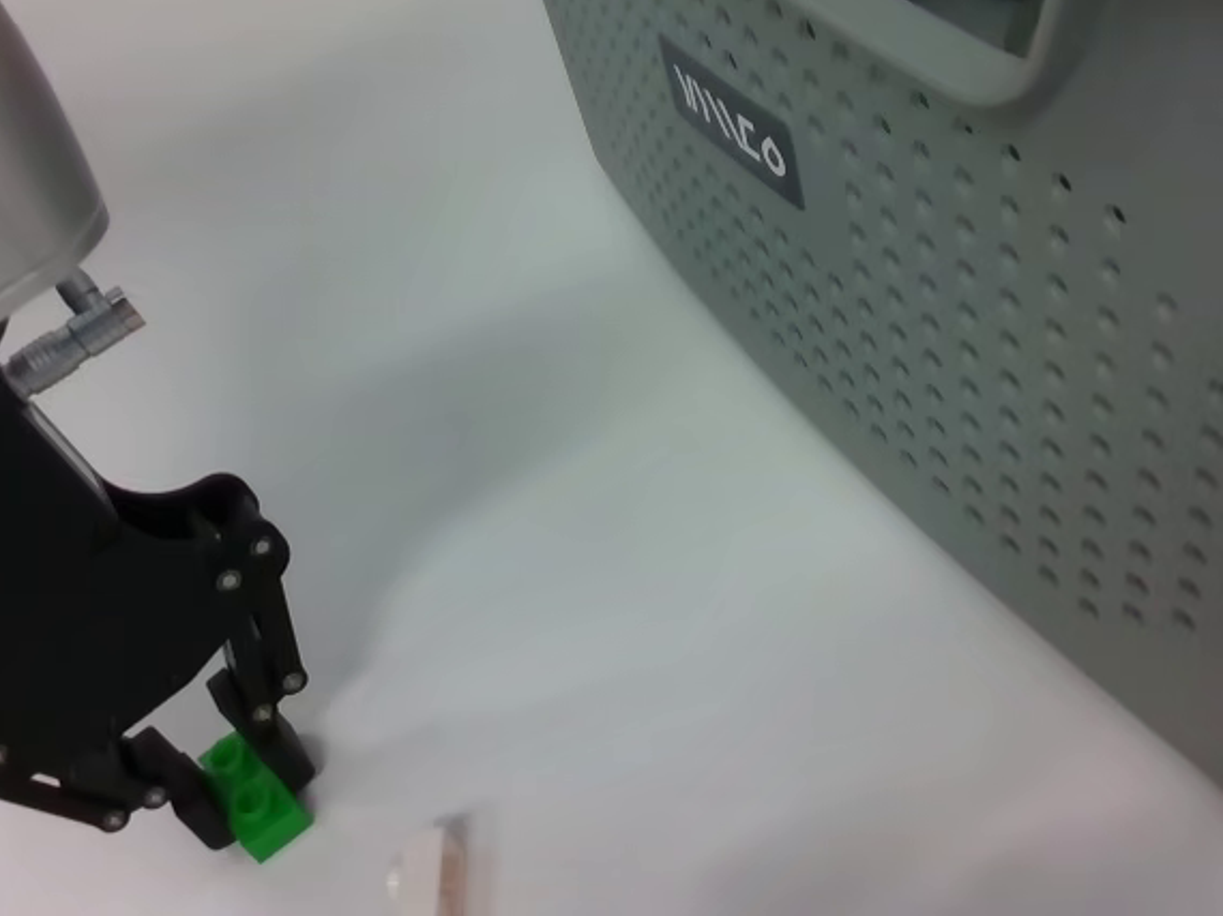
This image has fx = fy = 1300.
1. How long is the green block at its longest point (cm)? Round it. Tell me briefly.
My estimate is 3 cm.
